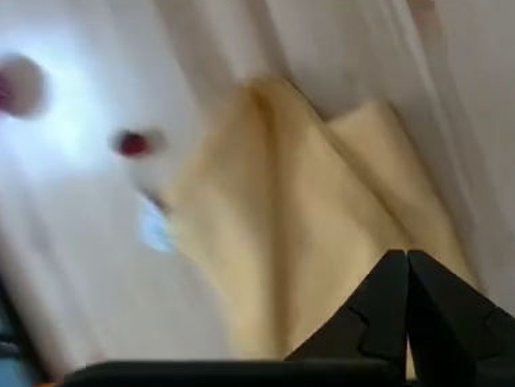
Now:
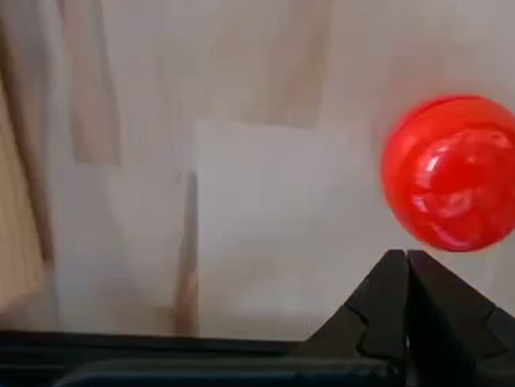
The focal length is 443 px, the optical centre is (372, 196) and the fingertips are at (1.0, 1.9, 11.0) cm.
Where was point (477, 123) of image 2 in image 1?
out of view
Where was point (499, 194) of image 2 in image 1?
out of view
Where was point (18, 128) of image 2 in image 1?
[466, 260]
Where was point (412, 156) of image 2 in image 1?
out of view
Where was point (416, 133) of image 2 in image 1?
out of view
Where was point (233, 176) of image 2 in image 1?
out of view
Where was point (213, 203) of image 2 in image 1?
out of view
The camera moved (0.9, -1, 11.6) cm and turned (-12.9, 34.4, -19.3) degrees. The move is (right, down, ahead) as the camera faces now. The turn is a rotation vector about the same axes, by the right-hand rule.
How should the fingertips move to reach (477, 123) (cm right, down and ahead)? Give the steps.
In image 1: out of view, so can't triangulate
Estimated depth ≈ 14.0 cm
Right of the camera = (x - centre x) × depth / focal length = (477 - 372) × 14.0 / 443 = 3.3 cm
Down from the camera = (y - centre y) × depth / focal length = (123 - 196) × 14.0 / 443 = -2.3 cm
Offset = (right, down, depth) - fingertips = (3.3, -2.3, 14.0) - (1.0, 1.9, 11.0) = (2.3, -4.2, 3.0) cm
Between the fingers? no
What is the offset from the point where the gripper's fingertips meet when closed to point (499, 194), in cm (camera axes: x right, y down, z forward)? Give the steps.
In image 1: out of view, so can't triangulate
Estimated depth ≈ 14.0 cm
Right of the camera = (x - centre x) × depth / focal length = (499 - 372) × 14.0 / 443 = 4.0 cm
Down from the camera = (y - centre y) × depth / focal length = (194 - 196) × 14.0 / 443 = -0.1 cm
Offset = (right, down, depth) - fingertips = (4.0, -0.1, 14.0) - (1.0, 1.9, 11.0) = (3.0, -2.0, 3.0) cm
Between the fingers? no
